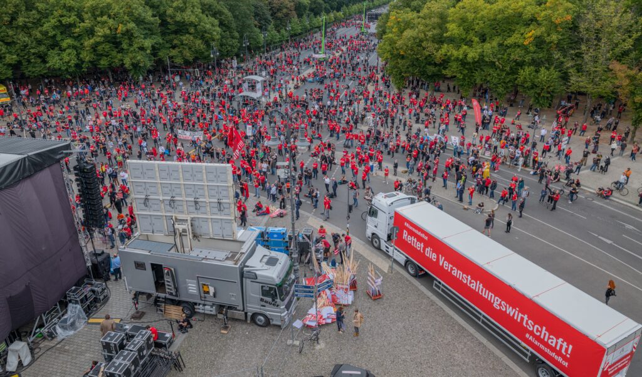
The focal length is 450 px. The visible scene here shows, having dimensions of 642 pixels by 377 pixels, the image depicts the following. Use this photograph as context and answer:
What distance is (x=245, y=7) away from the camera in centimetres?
7681

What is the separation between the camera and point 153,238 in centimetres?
1916

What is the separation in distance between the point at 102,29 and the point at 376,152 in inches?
1532

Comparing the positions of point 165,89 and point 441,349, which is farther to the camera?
point 165,89

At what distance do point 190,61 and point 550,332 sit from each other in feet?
206

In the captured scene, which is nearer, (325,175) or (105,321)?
(105,321)

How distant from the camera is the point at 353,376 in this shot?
14.7 metres

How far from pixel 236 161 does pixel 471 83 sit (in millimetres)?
29246

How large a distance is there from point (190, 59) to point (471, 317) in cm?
5785

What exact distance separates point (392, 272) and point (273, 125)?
81.8 feet

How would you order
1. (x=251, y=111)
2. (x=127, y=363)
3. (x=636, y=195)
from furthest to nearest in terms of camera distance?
(x=251, y=111)
(x=636, y=195)
(x=127, y=363)

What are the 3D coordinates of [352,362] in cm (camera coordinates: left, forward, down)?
(-115, 1639, 634)

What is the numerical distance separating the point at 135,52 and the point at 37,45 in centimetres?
1067

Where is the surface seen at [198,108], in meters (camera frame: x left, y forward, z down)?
(13.07, 48.00, -8.53)

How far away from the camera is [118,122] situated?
43.2m

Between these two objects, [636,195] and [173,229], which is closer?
[173,229]

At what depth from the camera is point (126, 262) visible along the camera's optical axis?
720 inches

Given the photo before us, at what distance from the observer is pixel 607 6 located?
39562 millimetres

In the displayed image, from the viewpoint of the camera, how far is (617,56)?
39.6 metres

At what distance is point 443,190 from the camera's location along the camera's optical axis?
3141cm

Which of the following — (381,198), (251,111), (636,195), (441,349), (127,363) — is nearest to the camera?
(127,363)

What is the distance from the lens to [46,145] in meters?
18.2

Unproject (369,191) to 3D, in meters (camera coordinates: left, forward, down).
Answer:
(-3.19, 29.55, 0.23)
